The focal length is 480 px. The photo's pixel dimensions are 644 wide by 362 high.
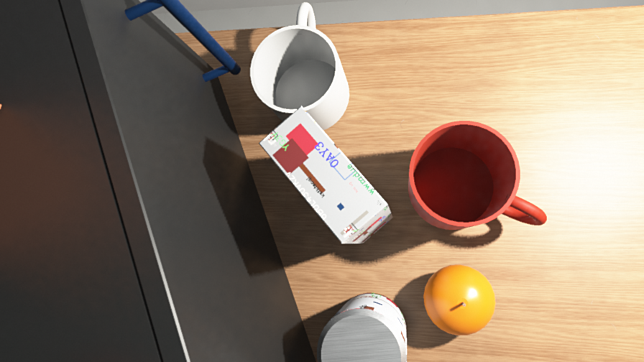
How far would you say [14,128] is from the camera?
27.3 centimetres

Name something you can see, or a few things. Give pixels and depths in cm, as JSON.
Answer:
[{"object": "box", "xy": [326, 179], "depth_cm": 31.8}, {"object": "mug", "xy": [300, 72], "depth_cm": 50.5}, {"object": "can", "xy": [364, 332], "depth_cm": 34.6}]

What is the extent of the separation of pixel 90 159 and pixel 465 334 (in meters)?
0.326

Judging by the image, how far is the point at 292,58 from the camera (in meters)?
0.492

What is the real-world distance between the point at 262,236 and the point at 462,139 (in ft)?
0.673

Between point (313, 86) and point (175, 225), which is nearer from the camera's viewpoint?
point (175, 225)

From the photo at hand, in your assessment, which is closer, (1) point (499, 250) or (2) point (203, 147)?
(2) point (203, 147)

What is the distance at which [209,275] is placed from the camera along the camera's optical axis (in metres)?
0.301

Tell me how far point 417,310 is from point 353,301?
0.267ft

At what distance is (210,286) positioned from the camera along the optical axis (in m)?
0.296

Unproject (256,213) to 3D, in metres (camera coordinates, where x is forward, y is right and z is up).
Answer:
(0.462, -0.063, -0.032)

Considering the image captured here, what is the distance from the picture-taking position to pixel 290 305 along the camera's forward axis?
453 millimetres

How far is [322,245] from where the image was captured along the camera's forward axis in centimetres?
48.2

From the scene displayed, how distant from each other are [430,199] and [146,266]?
0.967 feet

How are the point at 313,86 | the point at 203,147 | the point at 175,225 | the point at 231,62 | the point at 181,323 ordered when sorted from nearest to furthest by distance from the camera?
1. the point at 181,323
2. the point at 175,225
3. the point at 203,147
4. the point at 231,62
5. the point at 313,86

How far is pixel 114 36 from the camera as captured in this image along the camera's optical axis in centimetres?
30.0

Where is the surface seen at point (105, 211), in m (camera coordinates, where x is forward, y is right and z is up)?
(0.257, -0.117, -0.016)

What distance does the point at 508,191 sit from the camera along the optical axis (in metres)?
0.382
